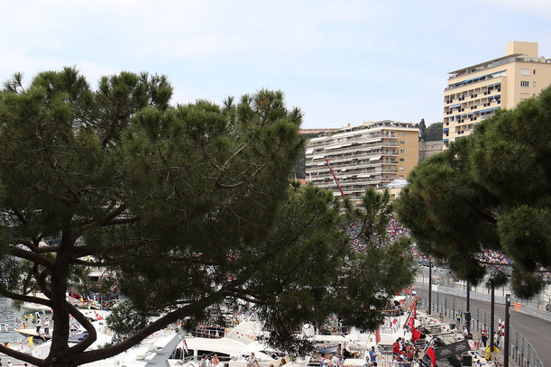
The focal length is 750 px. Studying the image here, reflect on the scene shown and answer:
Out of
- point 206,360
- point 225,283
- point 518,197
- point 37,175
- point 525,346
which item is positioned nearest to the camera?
point 37,175

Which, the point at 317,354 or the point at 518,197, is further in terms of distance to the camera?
the point at 317,354

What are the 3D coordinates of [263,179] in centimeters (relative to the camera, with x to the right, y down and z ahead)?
(-15, -4, 926)

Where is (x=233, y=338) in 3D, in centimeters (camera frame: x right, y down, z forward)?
(-200, 731, 3488)

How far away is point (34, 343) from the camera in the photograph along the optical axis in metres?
31.7

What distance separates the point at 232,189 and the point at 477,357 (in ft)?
107

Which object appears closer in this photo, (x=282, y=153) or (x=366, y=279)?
(x=282, y=153)

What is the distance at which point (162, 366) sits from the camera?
2057cm

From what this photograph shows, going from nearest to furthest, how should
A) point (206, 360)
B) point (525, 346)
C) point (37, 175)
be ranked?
1. point (37, 175)
2. point (206, 360)
3. point (525, 346)

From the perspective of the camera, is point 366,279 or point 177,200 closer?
point 177,200

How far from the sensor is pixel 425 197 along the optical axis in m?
14.0

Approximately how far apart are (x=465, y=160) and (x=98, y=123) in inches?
277

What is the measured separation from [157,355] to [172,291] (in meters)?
11.5

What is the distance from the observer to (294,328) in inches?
411

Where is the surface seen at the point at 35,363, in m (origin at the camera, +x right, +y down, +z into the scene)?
(-3.46, 2.59, 10.49)

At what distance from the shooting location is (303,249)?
10.3 meters

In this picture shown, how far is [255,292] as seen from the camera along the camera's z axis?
10388mm

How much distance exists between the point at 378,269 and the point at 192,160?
3.81 m

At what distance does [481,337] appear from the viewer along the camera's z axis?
43467 mm

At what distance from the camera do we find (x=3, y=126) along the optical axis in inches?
353

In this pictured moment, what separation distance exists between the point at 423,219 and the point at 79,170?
7.60m

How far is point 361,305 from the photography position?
11.1 m

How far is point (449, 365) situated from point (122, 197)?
3231 cm
